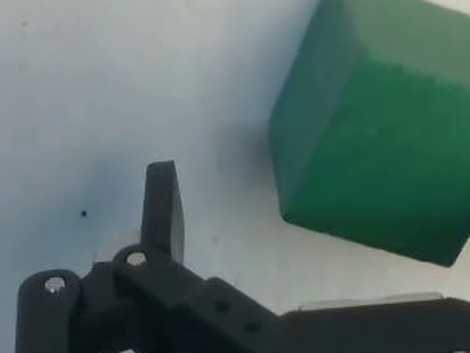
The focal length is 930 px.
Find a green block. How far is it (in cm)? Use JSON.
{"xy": [402, 117], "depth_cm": 22.2}
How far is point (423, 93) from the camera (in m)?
0.218
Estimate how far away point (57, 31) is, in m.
0.262
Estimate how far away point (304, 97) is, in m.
0.248
